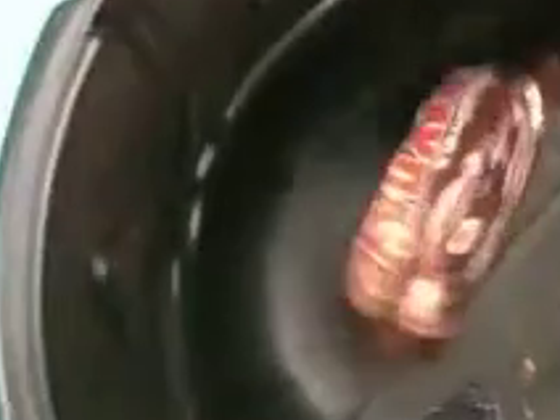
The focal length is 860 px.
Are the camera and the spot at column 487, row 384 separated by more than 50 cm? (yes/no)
No.
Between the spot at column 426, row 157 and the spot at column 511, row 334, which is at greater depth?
spot at column 511, row 334
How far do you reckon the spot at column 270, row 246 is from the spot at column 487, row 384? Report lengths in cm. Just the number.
7.4
